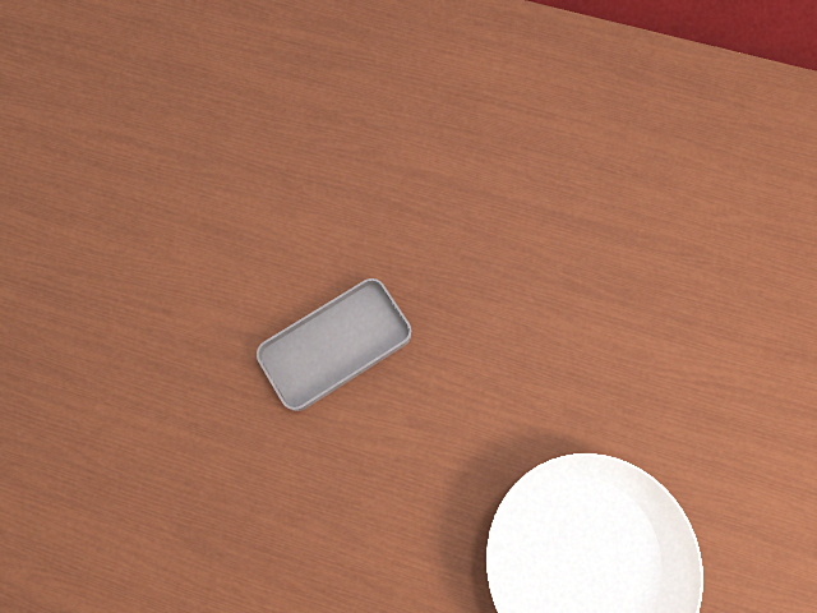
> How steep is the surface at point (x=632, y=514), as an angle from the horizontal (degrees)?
0
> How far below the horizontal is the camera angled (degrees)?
74
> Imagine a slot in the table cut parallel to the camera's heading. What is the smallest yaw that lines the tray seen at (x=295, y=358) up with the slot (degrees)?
59
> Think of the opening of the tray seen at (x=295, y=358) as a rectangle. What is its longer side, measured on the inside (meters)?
0.11
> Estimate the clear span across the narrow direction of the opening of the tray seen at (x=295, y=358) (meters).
0.05
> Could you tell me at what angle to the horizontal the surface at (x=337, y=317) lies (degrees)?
0
